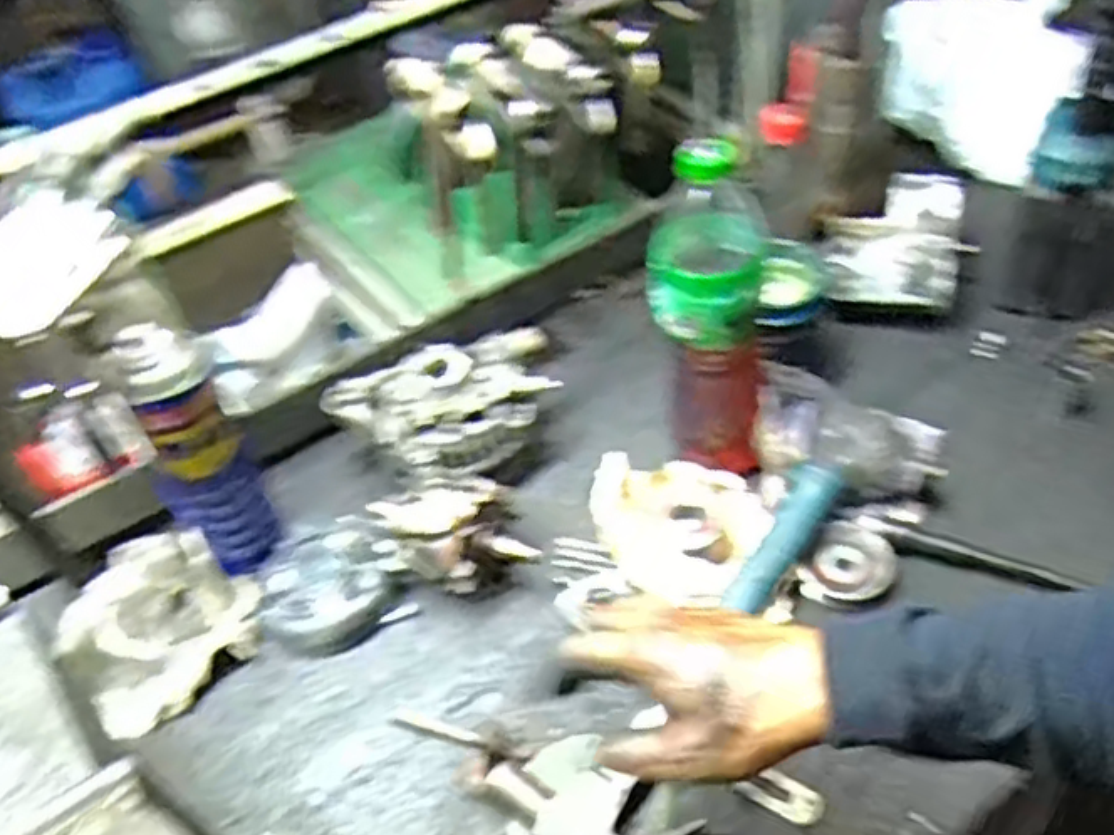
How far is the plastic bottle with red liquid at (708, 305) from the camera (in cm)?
73.0
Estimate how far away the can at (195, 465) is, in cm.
66.6
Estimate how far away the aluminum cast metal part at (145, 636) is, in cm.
72.8
